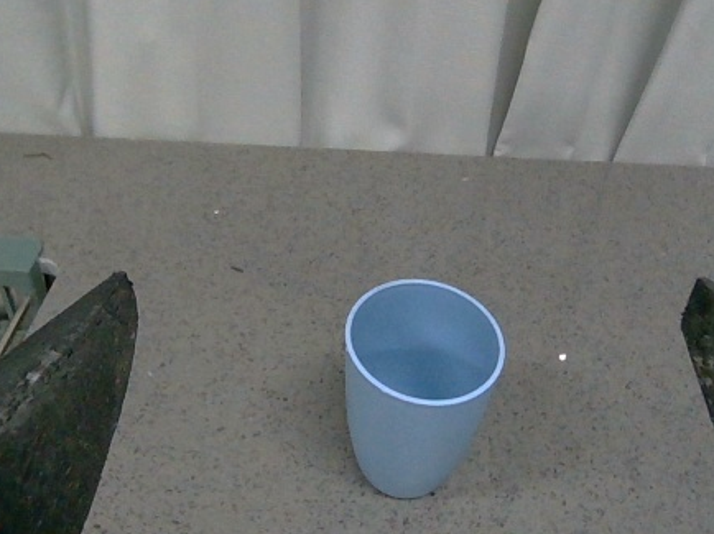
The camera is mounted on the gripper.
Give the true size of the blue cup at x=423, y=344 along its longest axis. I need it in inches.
4.4 inches

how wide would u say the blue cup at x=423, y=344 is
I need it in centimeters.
7.0 centimeters

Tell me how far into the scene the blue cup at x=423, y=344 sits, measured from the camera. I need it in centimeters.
37.1 centimeters

